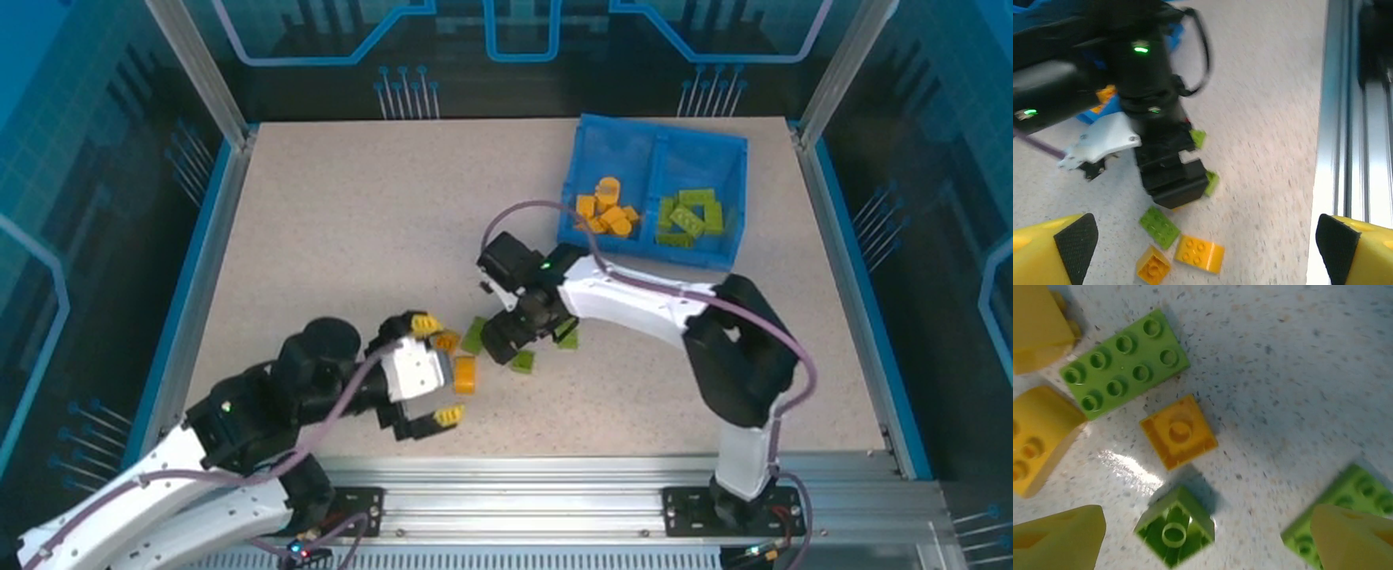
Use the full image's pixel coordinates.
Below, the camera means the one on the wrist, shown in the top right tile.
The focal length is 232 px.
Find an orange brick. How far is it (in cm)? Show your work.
Location: (1199, 253)
Opposite edges: (1177, 247), (1222, 261)
Size in the image = sqrt((1222 - 1177)^2 + (261 - 247)^2) = 47 px
Real size: about 6.1 cm
Distance = focal length * real size / size in the image = 232 * 6.1 / 47 = 30.1 cm
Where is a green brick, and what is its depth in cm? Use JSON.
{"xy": [1159, 227], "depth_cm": 32.9}
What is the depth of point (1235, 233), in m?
0.302
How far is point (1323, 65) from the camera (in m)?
0.401
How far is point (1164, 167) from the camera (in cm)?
22.8
